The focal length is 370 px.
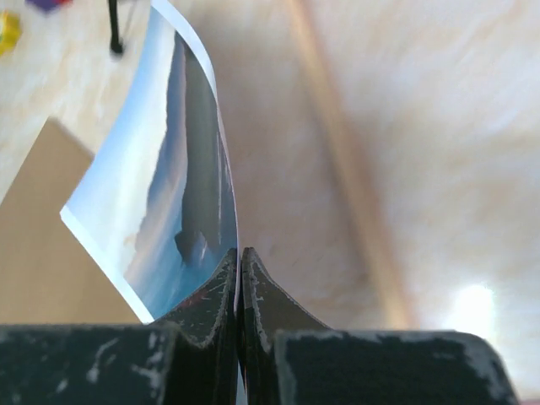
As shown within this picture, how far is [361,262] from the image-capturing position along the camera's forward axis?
1.055 ft

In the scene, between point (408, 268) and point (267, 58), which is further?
point (267, 58)

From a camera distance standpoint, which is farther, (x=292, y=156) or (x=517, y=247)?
(x=292, y=156)

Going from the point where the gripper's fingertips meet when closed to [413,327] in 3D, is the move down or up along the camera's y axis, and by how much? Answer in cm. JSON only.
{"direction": "down", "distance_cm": 8.1}

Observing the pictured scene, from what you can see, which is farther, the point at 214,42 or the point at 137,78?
the point at 137,78

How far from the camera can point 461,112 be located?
0.307m

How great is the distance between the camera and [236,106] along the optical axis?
38.4 cm

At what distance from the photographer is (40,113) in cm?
49.6

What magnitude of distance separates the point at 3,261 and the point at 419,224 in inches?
20.98

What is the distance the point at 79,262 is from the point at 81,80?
0.791 ft

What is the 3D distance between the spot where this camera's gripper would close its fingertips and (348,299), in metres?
0.201

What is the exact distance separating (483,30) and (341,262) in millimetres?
227

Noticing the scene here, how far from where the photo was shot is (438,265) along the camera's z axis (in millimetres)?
301

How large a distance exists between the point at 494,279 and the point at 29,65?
63.1 centimetres

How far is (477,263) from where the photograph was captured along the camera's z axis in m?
0.291

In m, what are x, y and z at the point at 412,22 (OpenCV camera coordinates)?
(0.126, -0.160, 0.330)

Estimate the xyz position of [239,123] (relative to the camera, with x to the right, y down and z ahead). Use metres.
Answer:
(-0.033, -0.082, 0.380)

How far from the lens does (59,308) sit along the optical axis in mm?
439

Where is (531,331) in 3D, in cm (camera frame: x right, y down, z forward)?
(19.1, 9.5, 27.4)

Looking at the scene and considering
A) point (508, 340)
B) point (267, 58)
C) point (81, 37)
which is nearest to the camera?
point (508, 340)

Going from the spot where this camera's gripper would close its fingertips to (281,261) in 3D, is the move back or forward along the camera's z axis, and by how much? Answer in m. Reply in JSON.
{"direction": "forward", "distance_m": 0.199}

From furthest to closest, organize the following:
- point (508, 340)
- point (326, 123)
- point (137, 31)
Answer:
point (137, 31) → point (326, 123) → point (508, 340)

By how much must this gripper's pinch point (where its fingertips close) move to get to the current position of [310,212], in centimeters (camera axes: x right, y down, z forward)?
(4.8, -1.2, 19.5)

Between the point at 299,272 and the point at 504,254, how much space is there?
16.4cm

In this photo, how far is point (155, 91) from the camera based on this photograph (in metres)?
0.410

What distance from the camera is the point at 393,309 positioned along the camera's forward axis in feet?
1.011

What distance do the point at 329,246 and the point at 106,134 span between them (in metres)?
0.306
